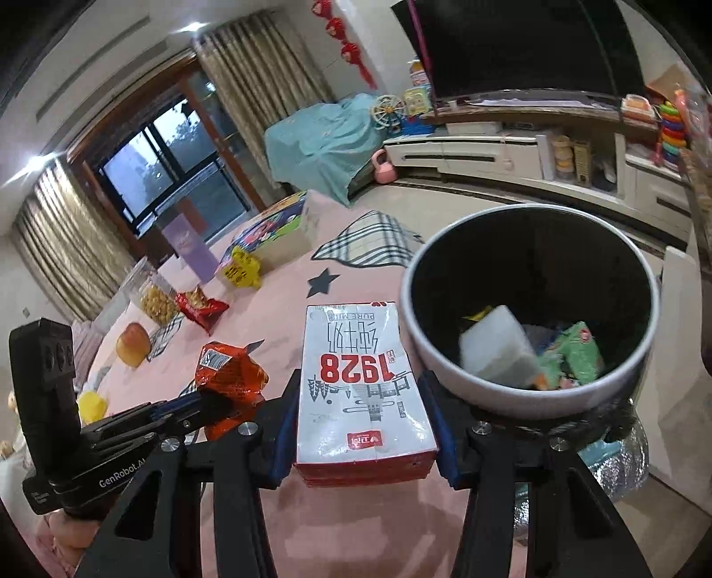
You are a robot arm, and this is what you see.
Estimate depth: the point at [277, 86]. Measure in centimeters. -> about 191.7 centimeters
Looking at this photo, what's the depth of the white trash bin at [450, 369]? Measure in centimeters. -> about 13.9 centimeters
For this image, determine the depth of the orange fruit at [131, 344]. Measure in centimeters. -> about 41.2 centimeters
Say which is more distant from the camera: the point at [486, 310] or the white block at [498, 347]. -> the point at [486, 310]
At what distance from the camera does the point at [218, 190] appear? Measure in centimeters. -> about 331.6 centimeters
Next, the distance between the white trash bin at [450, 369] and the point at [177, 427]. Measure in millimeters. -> about 161 millimeters
